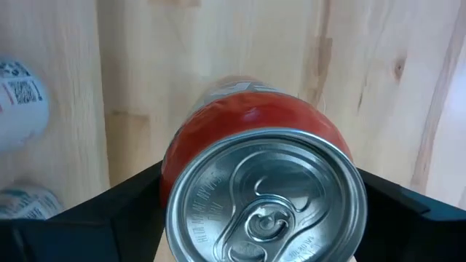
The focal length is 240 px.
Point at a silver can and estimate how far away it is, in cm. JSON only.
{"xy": [267, 204], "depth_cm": 7.2}
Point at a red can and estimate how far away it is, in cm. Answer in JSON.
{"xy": [243, 105], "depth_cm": 7.6}
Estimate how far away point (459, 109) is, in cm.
21.5
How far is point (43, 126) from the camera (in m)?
0.17
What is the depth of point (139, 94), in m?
0.21
